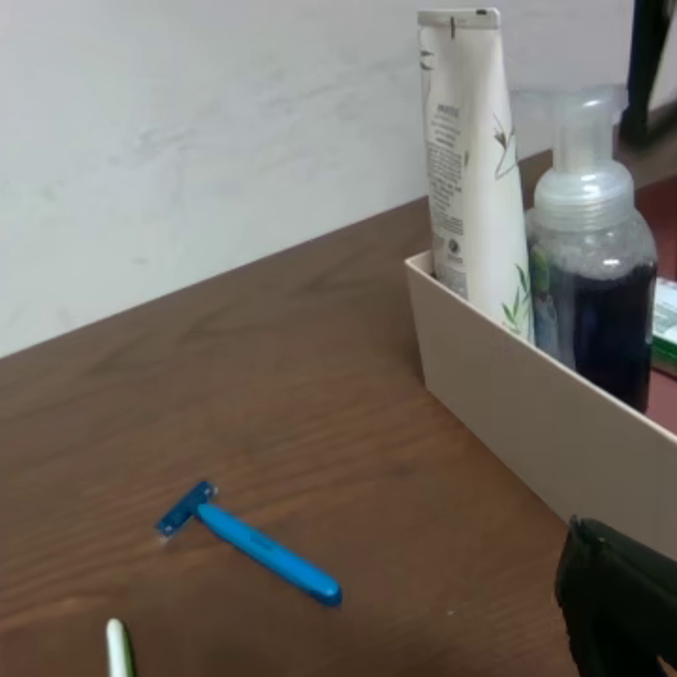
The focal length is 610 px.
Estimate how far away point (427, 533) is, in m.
0.30
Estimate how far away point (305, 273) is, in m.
0.58
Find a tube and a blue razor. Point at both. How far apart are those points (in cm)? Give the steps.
Tube: at (482, 269), depth ≈ 30.7 cm
Blue razor: at (301, 574), depth ≈ 28.4 cm
Gap in the image plane ≈ 17.2 cm
Depth gap = 30.7 − 28.4 = 2.3 cm
Straight-line distance = √(gap in the image plane² + depth gap²) = √(17.2² + 2.3²) = 17.4 cm
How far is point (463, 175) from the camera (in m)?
0.29
